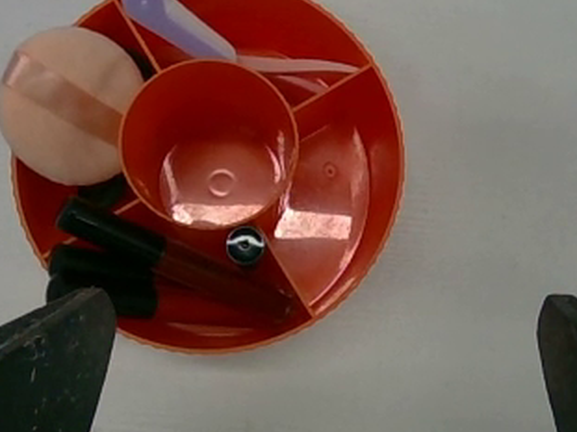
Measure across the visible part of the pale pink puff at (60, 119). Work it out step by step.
Physical size: about 5.6 cm
Edge pixels: (47, 177), (83, 29)
Size in pixels = sqrt((83 - 47)^2 + (177 - 29)^2) = 152 px
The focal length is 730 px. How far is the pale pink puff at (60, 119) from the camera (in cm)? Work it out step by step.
Depth = focal length * physical size / size in pixels = 730 * 5.6 / 152 = 26.9 cm
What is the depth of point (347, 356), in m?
0.364
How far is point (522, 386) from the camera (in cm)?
37.4
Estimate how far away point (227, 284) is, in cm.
27.6
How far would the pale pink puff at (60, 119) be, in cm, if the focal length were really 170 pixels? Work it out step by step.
Depth = focal length * physical size / size in pixels = 170 * 5.6 / 152 = 6.3 cm
